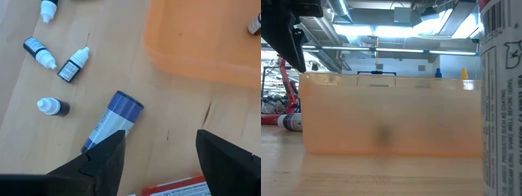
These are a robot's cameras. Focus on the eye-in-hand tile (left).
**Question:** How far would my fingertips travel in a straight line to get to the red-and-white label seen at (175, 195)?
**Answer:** approx. 3.7 inches

